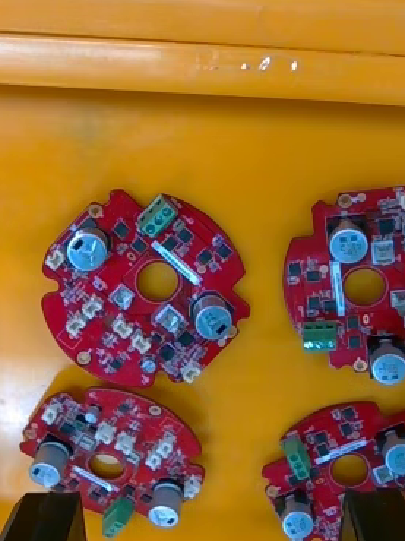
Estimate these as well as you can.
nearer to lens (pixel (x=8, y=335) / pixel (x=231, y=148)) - Pixel (x=231, y=148).
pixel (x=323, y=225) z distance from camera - 25 cm.
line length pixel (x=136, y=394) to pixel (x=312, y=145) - 14 cm.
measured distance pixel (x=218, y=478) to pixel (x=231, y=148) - 18 cm.
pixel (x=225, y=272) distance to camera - 27 cm.
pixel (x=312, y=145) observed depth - 25 cm.
